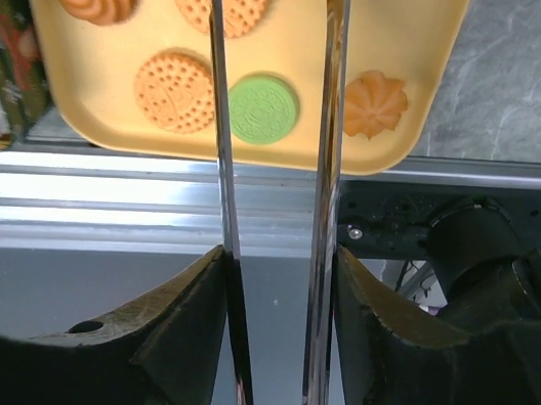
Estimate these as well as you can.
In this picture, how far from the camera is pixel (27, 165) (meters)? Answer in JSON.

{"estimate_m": 0.283}

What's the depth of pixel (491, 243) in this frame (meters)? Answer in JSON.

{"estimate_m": 0.250}

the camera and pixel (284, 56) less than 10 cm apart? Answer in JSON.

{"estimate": false}

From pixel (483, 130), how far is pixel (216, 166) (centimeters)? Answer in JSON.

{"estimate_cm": 18.1}

